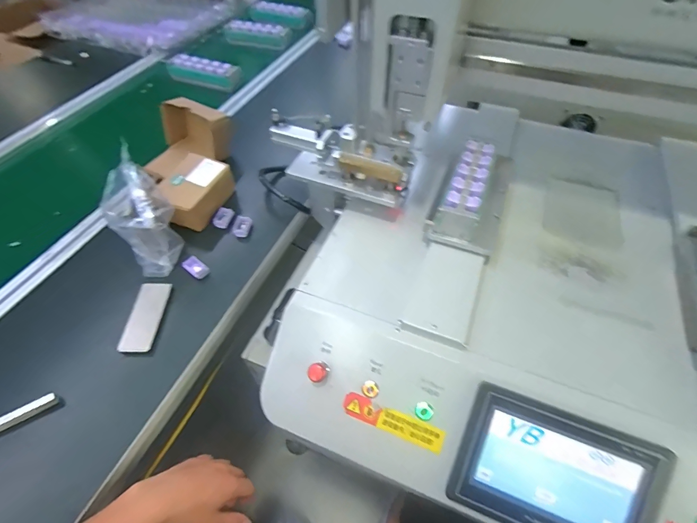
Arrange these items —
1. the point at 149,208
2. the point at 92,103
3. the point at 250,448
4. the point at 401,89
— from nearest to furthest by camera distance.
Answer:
the point at 401,89
the point at 149,208
the point at 92,103
the point at 250,448

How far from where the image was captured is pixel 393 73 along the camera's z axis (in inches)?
16.86

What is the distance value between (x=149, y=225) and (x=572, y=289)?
1.964ft

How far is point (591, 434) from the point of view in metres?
0.404

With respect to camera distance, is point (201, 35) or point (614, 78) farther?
point (201, 35)

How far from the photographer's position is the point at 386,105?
46.1 centimetres

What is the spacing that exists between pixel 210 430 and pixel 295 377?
0.751 metres

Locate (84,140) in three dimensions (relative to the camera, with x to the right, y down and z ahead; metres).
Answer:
(-0.608, -0.278, 0.842)

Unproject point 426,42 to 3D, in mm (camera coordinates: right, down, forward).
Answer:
(84, -236, 394)

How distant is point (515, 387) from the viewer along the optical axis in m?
0.440

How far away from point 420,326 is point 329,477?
826 millimetres

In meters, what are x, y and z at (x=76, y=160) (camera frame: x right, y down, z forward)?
(-0.617, -0.229, 0.828)

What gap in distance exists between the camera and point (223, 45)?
3.684ft

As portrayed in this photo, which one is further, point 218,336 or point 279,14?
point 279,14

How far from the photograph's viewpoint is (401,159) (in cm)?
52.8

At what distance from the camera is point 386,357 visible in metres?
0.467

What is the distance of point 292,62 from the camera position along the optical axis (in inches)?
40.47

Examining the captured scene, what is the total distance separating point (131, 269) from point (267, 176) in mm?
297

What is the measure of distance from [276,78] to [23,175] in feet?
2.066

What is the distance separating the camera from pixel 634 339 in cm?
47.1

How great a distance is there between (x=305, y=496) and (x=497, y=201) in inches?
39.08

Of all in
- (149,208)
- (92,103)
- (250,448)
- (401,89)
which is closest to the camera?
(401,89)
